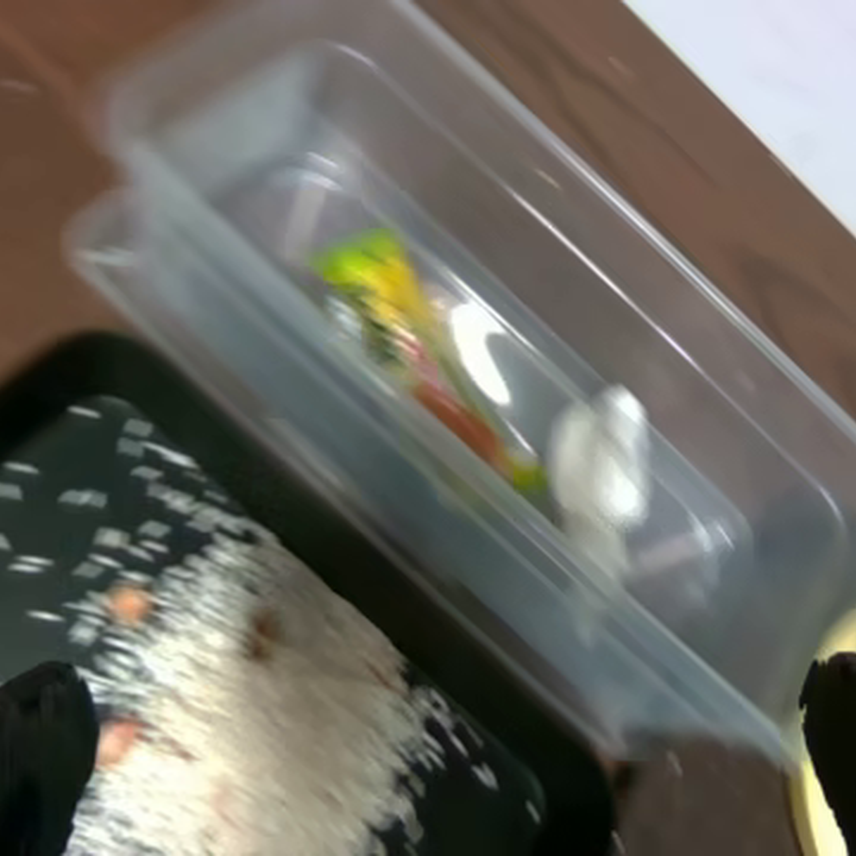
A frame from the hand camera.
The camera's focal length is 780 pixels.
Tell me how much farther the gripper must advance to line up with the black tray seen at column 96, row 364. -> 211 mm
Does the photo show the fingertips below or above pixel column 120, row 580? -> below
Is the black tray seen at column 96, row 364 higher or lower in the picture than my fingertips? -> higher
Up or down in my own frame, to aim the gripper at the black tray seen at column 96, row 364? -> down
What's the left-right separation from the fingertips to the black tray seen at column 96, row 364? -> left: 137 mm
